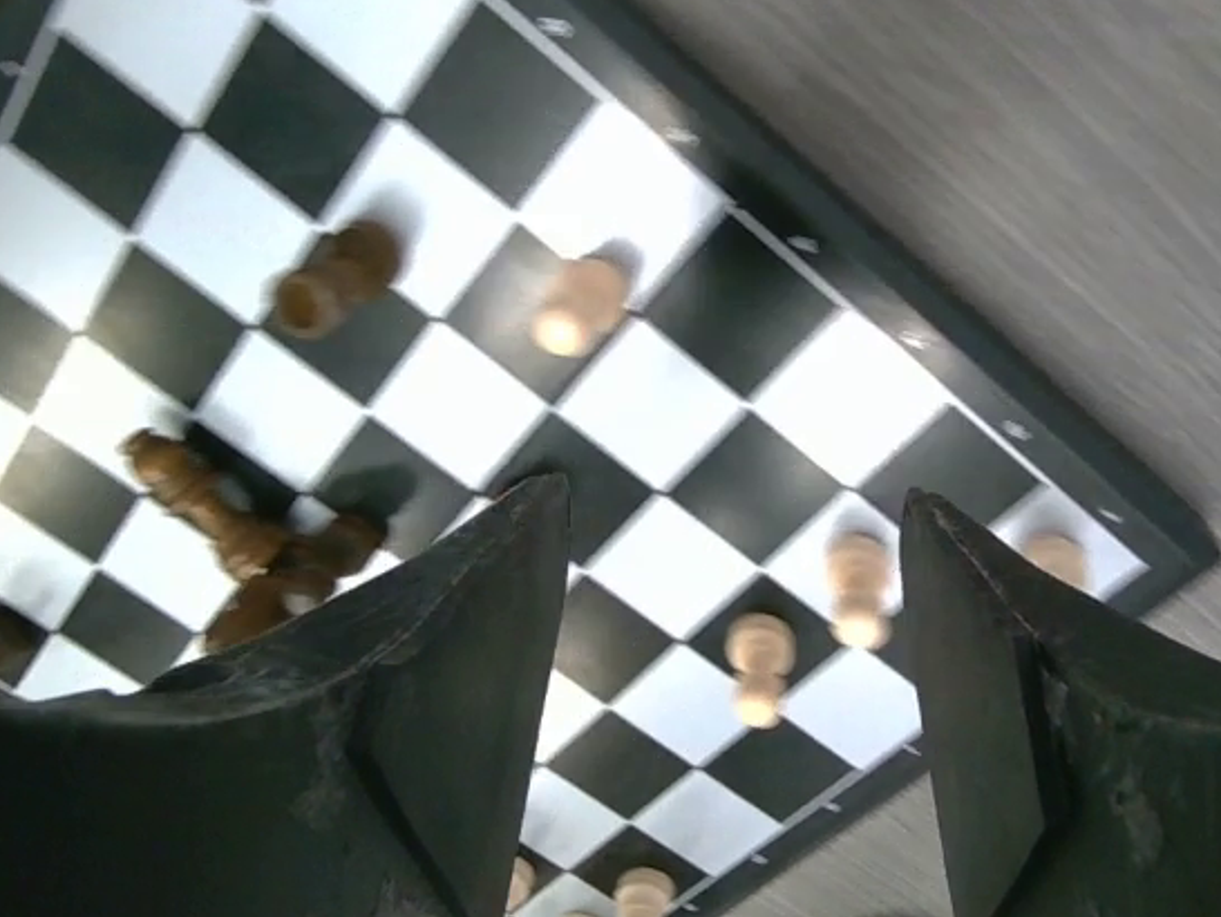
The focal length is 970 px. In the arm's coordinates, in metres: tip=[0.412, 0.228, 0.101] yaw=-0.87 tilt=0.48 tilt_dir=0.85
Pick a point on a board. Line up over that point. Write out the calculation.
Board: pixel (298, 45)
Where the gripper would land: (759, 349)
Error right in the picture ≈ -0.093 m
Error up in the picture ≈ 0.063 m
Picture right, in the arm's axes = (cos(yaw), sin(yaw)) = (cos(-0.87), sin(-0.87)) = (0.645, -0.764)
Picture up, in the arm's axes = (-sin(yaw), cos(yaw)) = (0.764, 0.645)
Move = error right × picture right + error up × picture up = -0.093 × (0.645, -0.764) + 0.063 × (0.764, 0.645) = (-0.012, 0.112) m
Goal = tip + move = (0.412, 0.228) + (-0.012, 0.112) = (0.400, 0.340) m
Distance to move = √((-0.012)² + 0.112²) = 0.113 m
Already lined up (within 0.02 m)? 0.113 ≥ 0.02, so no
